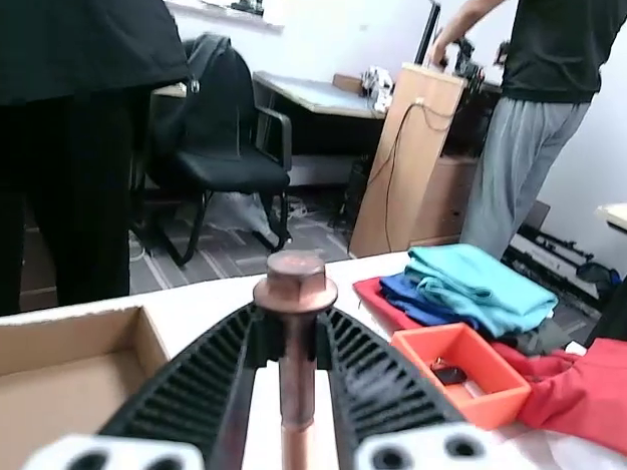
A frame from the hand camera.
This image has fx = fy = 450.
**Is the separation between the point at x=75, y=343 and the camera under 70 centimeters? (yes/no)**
Yes

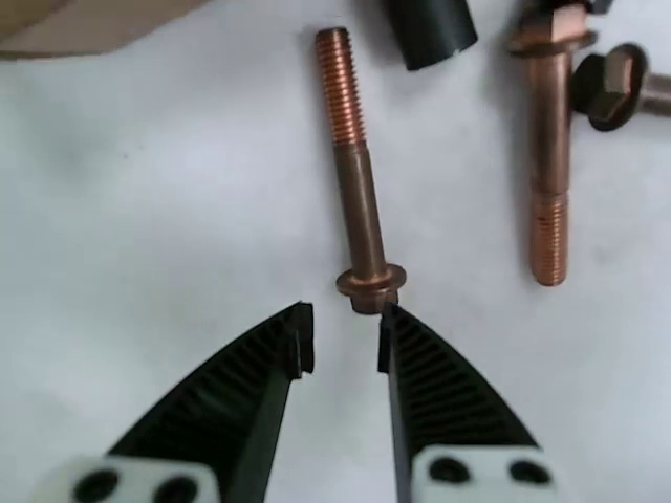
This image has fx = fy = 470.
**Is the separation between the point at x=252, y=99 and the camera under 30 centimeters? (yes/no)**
Yes

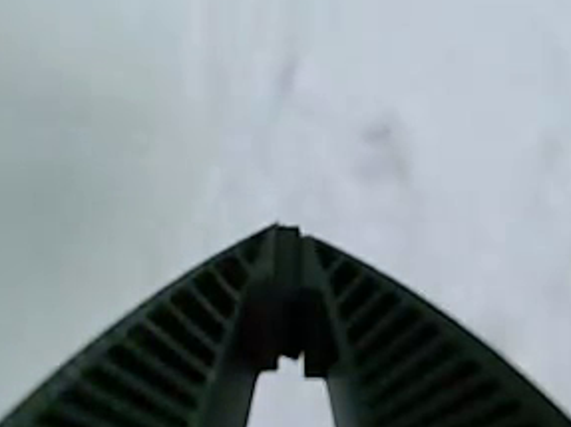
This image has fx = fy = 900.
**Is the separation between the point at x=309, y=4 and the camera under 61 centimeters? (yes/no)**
Yes

